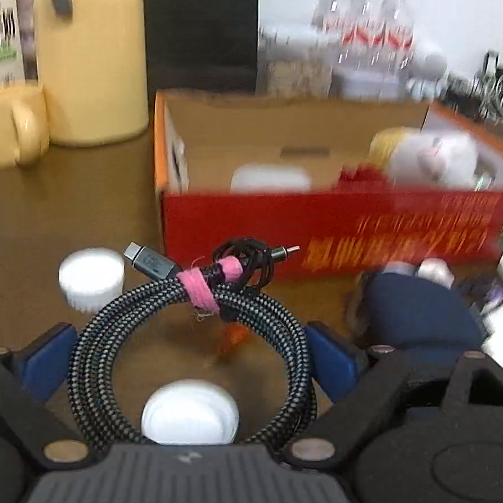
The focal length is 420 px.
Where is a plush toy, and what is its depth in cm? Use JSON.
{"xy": [408, 154], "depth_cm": 31.9}
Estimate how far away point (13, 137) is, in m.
0.429
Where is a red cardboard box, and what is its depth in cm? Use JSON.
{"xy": [367, 225], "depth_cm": 24.8}
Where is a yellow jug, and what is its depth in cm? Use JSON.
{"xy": [88, 1], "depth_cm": 41.3}
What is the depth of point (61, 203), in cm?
37.1
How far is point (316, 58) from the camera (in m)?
0.585
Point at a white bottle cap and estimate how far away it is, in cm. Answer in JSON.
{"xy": [92, 276], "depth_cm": 25.5}
